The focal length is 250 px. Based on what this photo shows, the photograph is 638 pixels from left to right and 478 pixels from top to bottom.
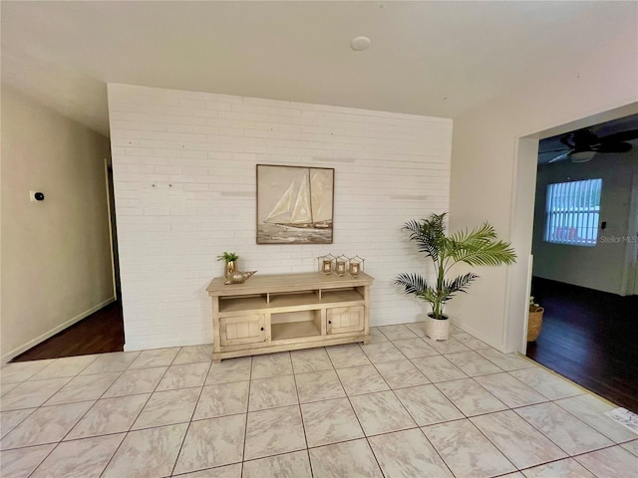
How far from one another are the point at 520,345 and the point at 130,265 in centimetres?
417

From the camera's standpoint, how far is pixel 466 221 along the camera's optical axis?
10.2ft

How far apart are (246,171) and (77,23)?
1.55 metres

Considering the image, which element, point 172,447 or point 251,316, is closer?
point 172,447

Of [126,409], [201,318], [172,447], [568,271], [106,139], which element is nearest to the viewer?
[172,447]

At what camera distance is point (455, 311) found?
331cm

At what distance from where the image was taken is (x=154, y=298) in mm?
2678

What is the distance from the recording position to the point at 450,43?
6.20ft

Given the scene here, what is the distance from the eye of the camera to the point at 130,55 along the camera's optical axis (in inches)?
80.2

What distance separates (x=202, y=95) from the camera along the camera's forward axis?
104 inches

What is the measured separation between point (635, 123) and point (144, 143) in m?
6.02

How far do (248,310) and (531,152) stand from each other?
3209mm

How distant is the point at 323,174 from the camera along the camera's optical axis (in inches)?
117

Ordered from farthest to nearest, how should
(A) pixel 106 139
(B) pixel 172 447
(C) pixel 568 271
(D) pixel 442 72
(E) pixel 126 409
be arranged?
(C) pixel 568 271
(A) pixel 106 139
(D) pixel 442 72
(E) pixel 126 409
(B) pixel 172 447

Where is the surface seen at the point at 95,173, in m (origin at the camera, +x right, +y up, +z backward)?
(-3.36, 0.98, -3.76)

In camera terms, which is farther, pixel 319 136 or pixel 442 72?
pixel 319 136

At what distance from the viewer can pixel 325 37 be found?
6.02ft

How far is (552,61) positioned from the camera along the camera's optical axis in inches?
82.1

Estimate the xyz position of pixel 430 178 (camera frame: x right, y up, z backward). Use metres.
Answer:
(1.47, 0.80, -3.31)

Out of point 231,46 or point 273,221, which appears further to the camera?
point 273,221

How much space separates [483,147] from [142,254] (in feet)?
12.8

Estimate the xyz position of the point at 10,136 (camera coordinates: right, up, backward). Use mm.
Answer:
(-3045, 1008, -2475)

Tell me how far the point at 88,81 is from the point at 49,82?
36cm
